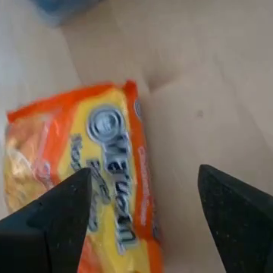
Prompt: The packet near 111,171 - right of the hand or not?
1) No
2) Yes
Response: 1

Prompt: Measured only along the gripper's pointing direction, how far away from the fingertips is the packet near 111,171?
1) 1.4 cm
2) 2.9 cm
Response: 2

